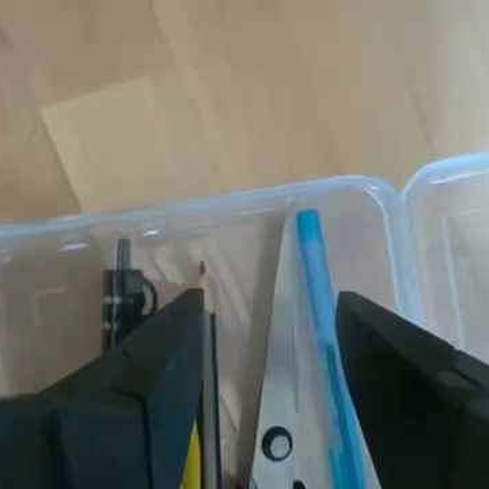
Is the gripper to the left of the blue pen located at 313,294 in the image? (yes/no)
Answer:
Yes
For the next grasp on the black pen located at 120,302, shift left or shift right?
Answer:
left
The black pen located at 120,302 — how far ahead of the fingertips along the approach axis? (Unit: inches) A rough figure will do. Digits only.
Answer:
1
